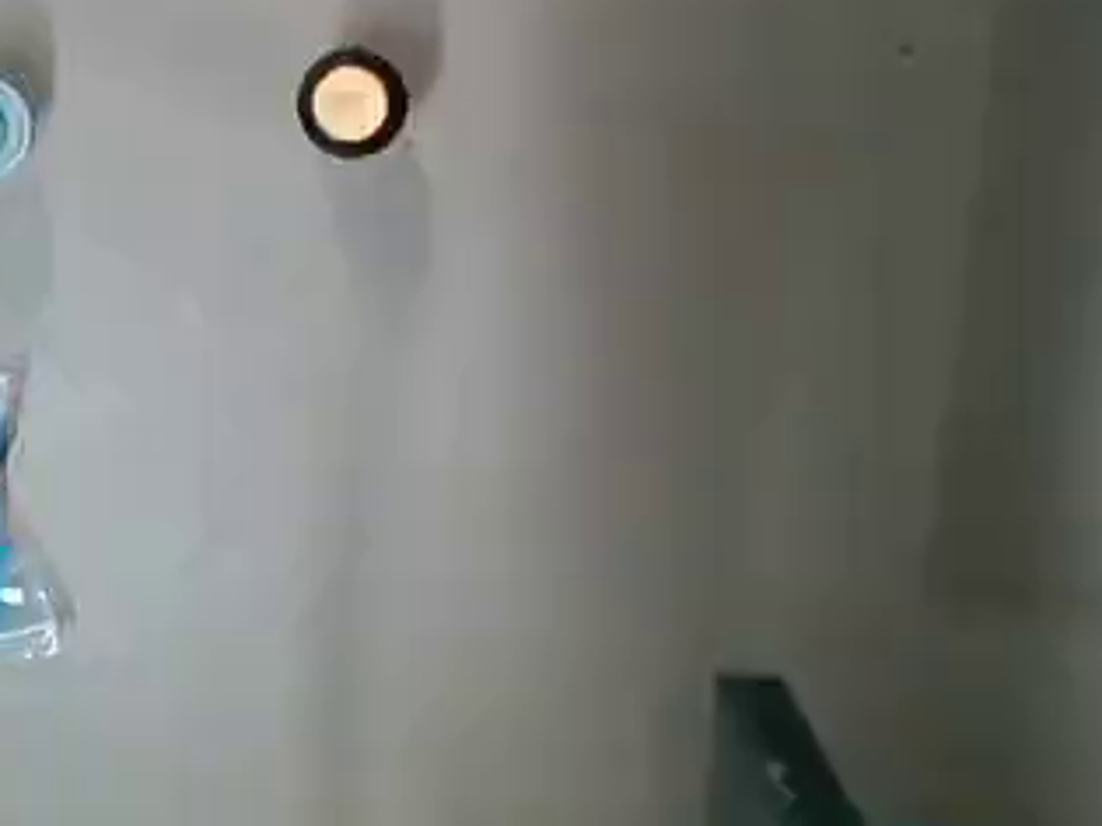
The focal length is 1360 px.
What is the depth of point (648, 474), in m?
0.637
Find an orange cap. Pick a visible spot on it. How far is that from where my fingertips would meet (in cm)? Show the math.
Where the fingertips would meet: pixel (322, 698), depth ~ 15.6 cm
Orange cap: pixel (355, 99), depth ~ 52.4 cm
Ahead = object depth - fingertip depth = 52.4 - 15.6 = 36.8 cm
Right of the fingertips ~ -0.7 cm
Down from the fingertips ~ -11.1 cm
Distance = sqrt(ahead**2 + right**2 + down**2) = sqrt(36.8**2 + (-0.7)**2 + (-11.1)**2) = 38.4 cm
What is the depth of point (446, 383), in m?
0.631
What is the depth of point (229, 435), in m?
0.633
